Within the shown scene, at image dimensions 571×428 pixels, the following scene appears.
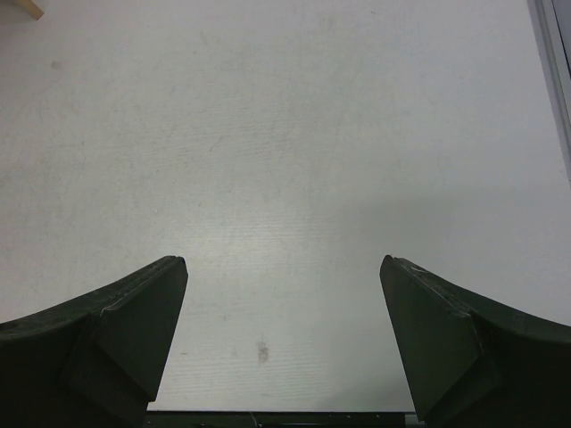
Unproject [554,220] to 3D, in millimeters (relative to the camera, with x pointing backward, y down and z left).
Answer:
(-356, 8, -278)

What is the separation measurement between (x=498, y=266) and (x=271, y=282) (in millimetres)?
233

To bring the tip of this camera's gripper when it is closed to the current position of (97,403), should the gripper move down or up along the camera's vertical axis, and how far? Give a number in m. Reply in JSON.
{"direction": "down", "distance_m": 0.027}

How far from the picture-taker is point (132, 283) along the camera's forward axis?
0.352ft

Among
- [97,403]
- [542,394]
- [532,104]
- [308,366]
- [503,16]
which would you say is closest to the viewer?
[542,394]

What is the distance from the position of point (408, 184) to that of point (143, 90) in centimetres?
35.3

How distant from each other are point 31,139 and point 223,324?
14.13 inches

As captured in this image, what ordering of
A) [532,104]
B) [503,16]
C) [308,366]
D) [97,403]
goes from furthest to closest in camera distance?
1. [503,16]
2. [532,104]
3. [308,366]
4. [97,403]

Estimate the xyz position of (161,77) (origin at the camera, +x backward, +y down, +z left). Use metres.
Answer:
(-0.458, -0.178, 0.159)

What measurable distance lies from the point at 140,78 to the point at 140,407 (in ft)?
1.480

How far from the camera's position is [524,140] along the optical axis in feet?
1.238

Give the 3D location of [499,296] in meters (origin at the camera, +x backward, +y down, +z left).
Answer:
(-0.347, 0.083, -0.215)

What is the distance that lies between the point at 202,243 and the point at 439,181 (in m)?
0.271

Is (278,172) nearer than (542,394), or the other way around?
(542,394)

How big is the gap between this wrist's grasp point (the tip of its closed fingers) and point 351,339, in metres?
0.246

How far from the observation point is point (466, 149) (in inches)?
15.10

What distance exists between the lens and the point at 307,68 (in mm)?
432

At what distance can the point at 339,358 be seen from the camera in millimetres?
354

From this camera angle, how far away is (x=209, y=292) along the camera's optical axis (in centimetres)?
38.7

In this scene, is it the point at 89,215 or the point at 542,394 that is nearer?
the point at 542,394

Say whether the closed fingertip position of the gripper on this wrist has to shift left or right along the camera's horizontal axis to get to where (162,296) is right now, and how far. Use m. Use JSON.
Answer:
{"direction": "left", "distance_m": 0.040}

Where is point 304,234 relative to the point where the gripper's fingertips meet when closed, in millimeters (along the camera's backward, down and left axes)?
(-237, 4, -26)

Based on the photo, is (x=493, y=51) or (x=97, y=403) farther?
(x=493, y=51)

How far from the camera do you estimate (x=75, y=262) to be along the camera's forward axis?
1.364 feet

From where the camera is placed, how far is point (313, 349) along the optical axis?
1.179ft

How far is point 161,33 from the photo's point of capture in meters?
0.473

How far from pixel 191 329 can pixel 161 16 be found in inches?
16.39
